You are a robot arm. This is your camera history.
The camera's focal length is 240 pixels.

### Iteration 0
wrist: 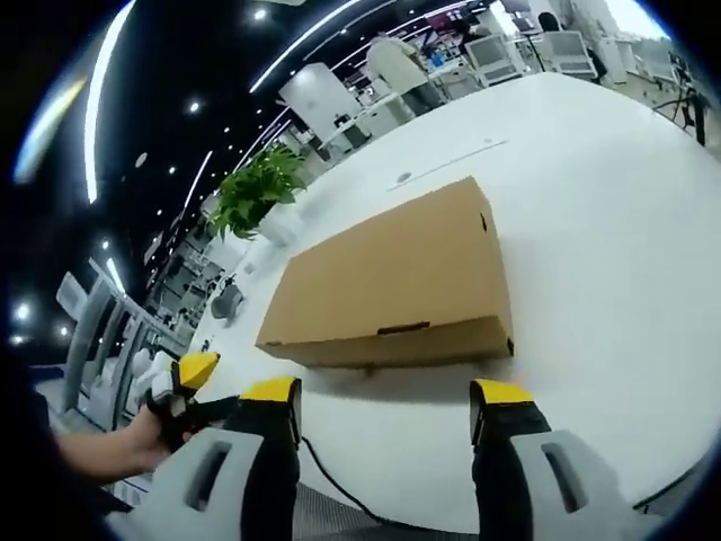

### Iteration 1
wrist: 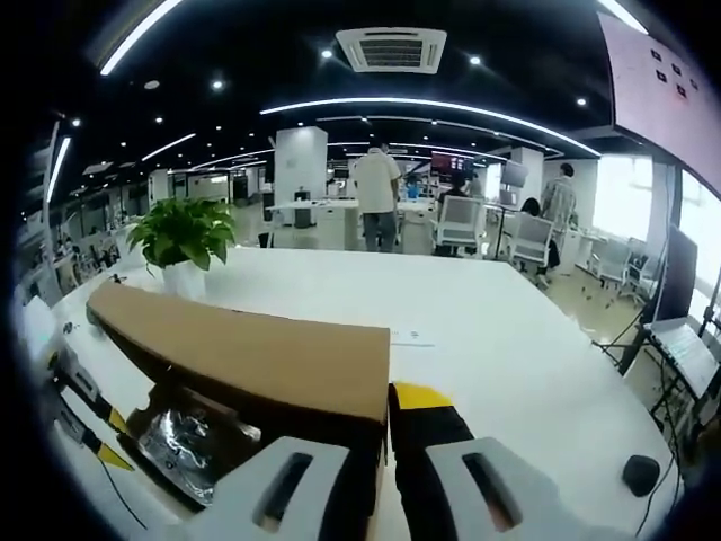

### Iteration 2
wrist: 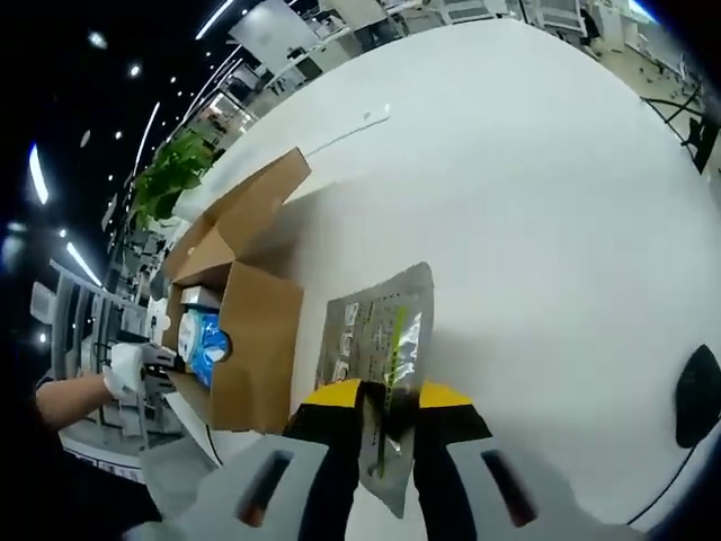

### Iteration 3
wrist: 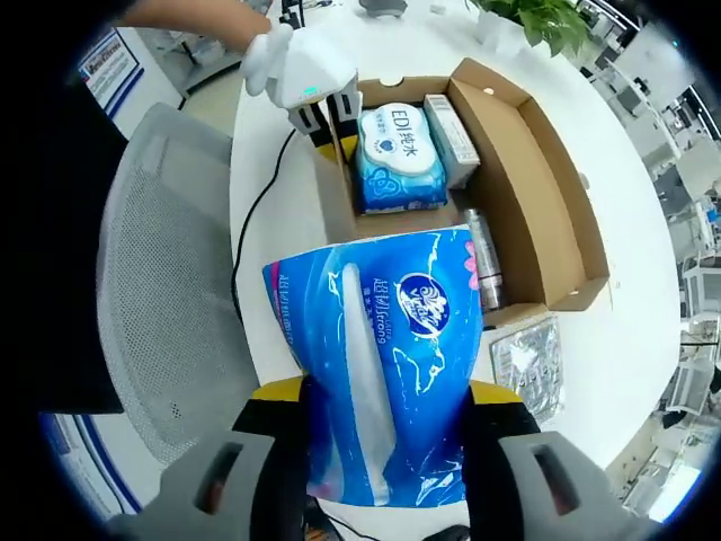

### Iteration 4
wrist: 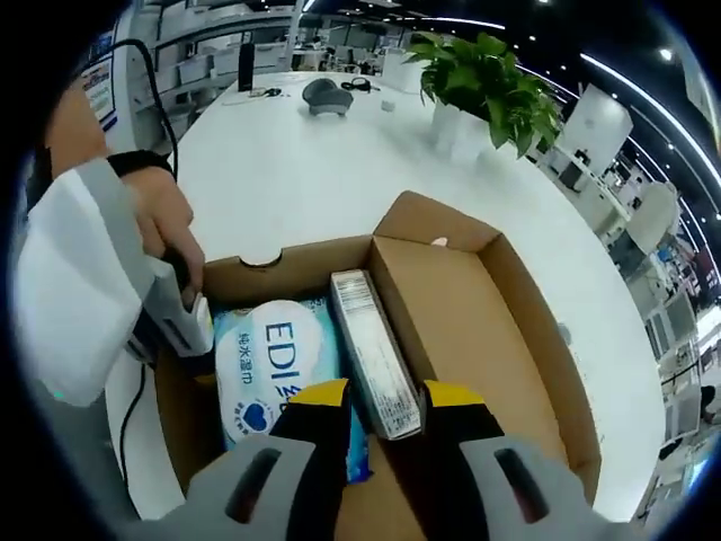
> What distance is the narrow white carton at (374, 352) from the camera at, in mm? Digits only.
138
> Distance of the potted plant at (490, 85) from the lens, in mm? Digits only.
307
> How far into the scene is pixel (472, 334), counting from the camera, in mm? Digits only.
154
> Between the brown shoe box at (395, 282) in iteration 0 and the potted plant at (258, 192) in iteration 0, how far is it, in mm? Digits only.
641
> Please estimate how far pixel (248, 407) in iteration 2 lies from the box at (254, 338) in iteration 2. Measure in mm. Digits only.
63
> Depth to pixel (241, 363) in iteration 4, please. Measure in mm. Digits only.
118
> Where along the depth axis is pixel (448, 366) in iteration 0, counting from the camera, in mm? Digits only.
206
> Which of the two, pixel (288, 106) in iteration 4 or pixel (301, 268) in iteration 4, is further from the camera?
pixel (288, 106) in iteration 4
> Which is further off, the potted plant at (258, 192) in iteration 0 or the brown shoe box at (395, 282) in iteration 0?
potted plant
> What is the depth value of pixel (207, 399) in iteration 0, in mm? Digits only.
498
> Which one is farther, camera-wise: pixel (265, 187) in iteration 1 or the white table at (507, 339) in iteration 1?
pixel (265, 187) in iteration 1
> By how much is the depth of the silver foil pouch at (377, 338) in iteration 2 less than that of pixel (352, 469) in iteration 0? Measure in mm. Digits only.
70
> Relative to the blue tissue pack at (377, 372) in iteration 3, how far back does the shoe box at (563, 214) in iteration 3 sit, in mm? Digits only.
153
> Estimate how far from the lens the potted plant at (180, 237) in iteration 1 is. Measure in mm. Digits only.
455
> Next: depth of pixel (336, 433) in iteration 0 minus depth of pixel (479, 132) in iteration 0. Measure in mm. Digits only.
-227
